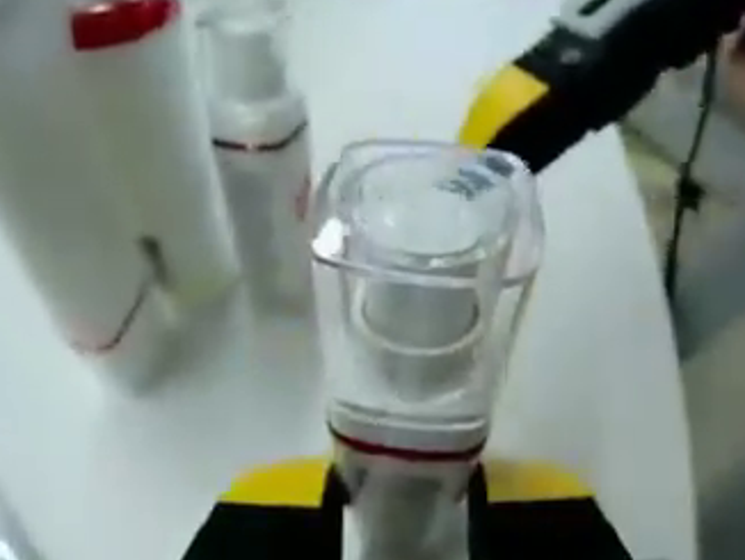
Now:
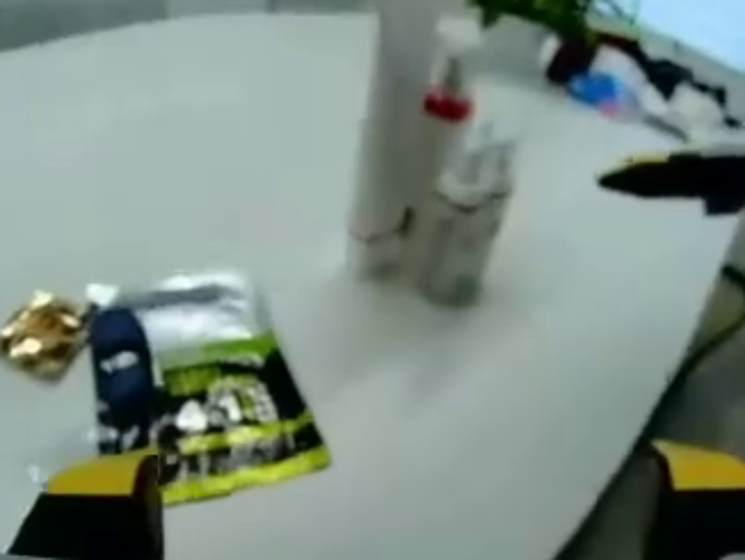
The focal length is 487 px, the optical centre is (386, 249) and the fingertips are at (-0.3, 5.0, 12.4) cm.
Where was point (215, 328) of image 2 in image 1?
out of view
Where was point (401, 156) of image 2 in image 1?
[70, 170]
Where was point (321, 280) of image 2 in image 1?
[88, 430]
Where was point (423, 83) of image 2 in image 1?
[57, 3]
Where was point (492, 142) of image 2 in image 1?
[236, 37]
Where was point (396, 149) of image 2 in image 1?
[52, 166]
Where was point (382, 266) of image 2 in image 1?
[164, 346]
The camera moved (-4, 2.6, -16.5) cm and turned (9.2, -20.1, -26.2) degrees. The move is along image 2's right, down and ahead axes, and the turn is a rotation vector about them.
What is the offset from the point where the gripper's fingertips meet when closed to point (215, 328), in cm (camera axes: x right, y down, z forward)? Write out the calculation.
In image 1: out of view, so can't triangulate
Estimated depth ≈ 28.2 cm
Right of the camera ≈ -10.5 cm
Down from the camera ≈ 4.8 cm
Offset = (right, down, depth) - fingertips = (-10.5, 4.8, 28.2) - (-0.3, 5.0, 12.4) = (-10.2, -0.2, 15.8) cm
Between the fingers? no
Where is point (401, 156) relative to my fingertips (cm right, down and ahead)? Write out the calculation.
In image 1: (70, 170)
Lens distortion: too large to triangulate
Estimated depth ≈ 30.3 cm
Right of the camera = (x - centre x) · depth / focal length = (401 - 386) · 30.3 / 487 = 0.9 cm
Down from the camera = (y - centre y) · depth / focal length = (156 - 249) · 30.3 / 487 = -5.8 cm
Offset = (right, down, depth) - fingertips = (0.9, -5.8, 30.3) - (-0.3, 5.0, 12.4) = (1.2, -10.8, 17.9) cm
Between the fingers? no
